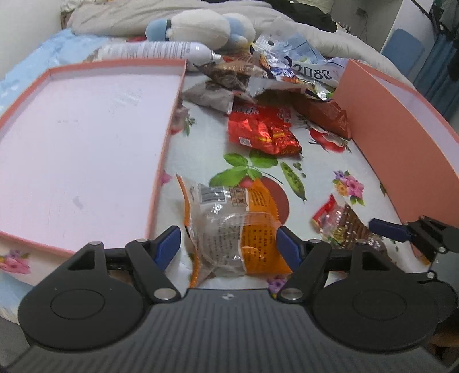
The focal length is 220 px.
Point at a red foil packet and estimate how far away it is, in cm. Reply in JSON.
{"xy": [263, 128], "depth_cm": 28.1}
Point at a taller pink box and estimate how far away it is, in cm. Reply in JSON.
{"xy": [402, 160], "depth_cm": 23.8}
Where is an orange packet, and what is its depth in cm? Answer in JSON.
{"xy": [258, 207], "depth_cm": 15.6}
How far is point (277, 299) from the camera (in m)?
0.060
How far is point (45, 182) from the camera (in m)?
0.182
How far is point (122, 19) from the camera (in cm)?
45.7
